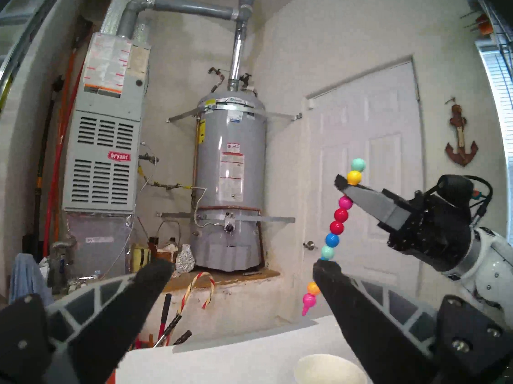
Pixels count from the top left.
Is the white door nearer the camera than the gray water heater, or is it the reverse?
the white door

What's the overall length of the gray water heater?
55.8 in

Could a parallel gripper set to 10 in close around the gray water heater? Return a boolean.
false

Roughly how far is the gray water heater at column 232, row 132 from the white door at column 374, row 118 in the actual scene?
39.4 in

